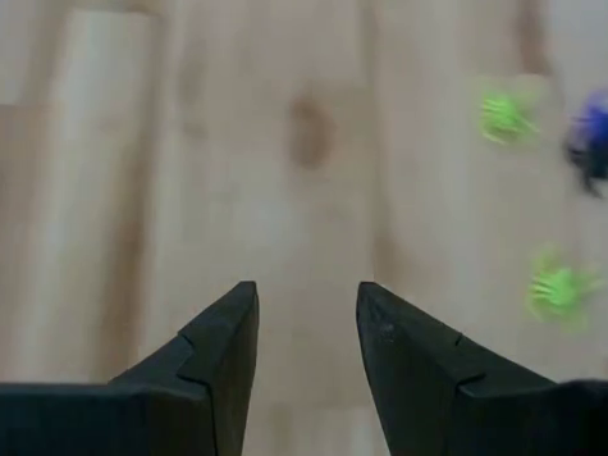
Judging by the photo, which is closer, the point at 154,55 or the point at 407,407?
the point at 407,407

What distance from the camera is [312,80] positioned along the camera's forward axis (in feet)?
0.62

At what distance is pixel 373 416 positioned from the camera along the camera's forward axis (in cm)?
15.6

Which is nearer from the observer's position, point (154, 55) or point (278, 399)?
point (278, 399)

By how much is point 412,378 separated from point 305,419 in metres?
0.09

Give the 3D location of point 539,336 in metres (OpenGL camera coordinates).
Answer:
(0.094, -0.043, -0.172)

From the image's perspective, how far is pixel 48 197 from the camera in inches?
6.31

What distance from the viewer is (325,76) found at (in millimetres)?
190

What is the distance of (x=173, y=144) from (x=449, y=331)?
0.449 feet

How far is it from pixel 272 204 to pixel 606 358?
0.15 meters

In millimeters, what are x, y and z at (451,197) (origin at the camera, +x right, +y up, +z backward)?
(63, 13, -183)

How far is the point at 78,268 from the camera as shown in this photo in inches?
6.11

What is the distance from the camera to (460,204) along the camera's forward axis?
7.18 inches

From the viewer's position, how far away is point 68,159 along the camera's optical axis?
0.543 ft

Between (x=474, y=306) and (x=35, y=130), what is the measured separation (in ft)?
0.64

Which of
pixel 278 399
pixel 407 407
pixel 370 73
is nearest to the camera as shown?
pixel 407 407

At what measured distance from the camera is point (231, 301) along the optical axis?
0.09 meters

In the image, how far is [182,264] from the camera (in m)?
0.16

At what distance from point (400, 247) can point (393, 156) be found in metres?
0.04

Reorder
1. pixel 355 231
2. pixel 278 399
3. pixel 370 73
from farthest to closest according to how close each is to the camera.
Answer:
pixel 370 73 > pixel 355 231 > pixel 278 399

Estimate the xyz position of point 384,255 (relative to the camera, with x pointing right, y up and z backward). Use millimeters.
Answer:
(33, -11, -173)

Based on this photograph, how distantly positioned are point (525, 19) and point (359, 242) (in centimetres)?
14.5

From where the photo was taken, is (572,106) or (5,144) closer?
(5,144)
